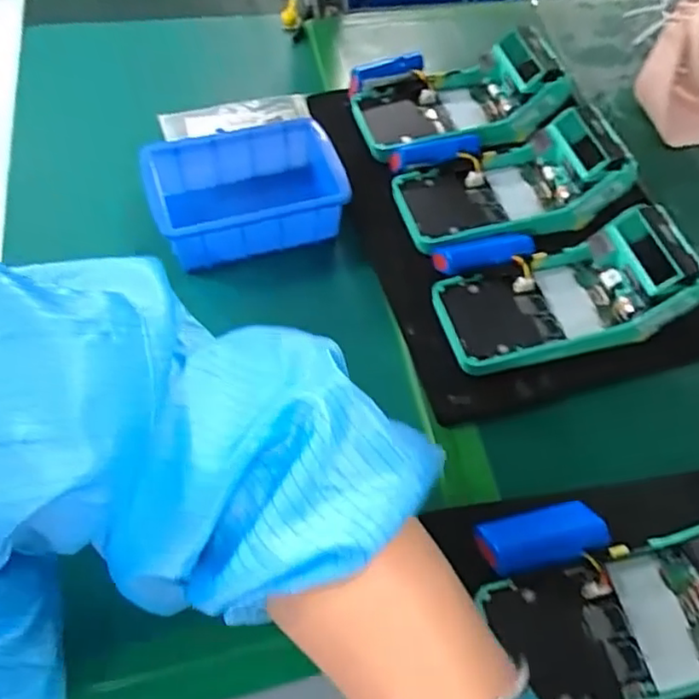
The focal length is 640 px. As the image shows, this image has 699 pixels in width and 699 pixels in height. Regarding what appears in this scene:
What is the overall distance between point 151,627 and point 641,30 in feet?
2.244

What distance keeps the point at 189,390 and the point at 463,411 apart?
9.20 inches

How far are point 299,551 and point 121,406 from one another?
3.09 inches

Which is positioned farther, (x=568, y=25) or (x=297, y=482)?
(x=568, y=25)

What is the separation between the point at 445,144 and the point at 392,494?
34.8 cm

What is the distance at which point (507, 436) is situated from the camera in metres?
0.424

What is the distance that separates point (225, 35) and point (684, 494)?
561mm

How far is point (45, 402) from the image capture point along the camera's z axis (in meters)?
0.210

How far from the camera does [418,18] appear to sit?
64.6 centimetres

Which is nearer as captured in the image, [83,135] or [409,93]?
[409,93]

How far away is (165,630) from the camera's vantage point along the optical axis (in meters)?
0.363

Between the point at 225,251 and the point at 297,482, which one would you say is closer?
the point at 297,482

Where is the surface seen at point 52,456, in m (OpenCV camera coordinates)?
(-0.094, 0.034, 0.203)

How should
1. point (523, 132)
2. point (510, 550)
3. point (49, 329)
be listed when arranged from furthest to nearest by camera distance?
point (523, 132)
point (510, 550)
point (49, 329)

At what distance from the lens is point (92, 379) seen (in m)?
0.218

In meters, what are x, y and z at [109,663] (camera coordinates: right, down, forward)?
(-0.131, 0.172, 0.350)

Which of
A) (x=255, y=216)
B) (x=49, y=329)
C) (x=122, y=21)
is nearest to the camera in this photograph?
(x=49, y=329)

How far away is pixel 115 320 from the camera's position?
23.4 centimetres

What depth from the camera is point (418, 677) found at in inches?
8.78

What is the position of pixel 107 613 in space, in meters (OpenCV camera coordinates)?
(-0.136, 0.149, 0.361)

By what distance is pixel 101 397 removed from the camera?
21.7 centimetres

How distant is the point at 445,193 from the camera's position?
0.505 meters

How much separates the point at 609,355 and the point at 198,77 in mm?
476
